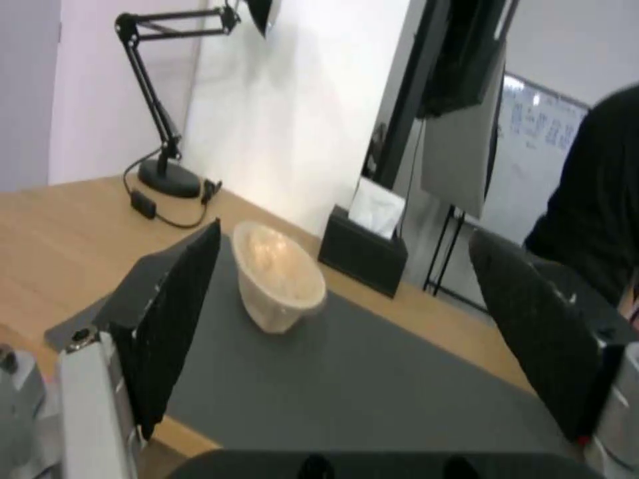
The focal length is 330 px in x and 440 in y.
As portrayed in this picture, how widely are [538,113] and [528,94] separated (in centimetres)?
13.8

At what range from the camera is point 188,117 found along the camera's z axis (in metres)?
0.97

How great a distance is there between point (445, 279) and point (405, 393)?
2.83m

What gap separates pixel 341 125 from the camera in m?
0.89

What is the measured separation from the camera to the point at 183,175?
834mm

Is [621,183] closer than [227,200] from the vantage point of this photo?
No

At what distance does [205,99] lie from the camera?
95.1 centimetres

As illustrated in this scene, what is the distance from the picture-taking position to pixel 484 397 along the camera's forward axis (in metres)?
0.56

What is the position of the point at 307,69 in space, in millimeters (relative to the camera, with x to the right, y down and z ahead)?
(-28, -353, 883)

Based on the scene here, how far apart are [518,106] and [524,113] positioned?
6.5cm

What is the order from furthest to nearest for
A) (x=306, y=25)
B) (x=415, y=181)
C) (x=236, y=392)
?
(x=415, y=181) → (x=306, y=25) → (x=236, y=392)

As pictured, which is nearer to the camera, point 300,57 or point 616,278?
point 300,57

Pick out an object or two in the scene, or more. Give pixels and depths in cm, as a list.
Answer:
- beige paper-pulp bowl [279,279]: 56.7 cm

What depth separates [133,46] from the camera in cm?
74.7

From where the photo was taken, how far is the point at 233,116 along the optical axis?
94.3 centimetres

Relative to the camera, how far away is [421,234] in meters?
3.19

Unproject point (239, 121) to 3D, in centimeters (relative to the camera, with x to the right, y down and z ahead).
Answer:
(-22.7, -26.2, 94.2)

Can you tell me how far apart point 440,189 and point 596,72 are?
62.66 inches
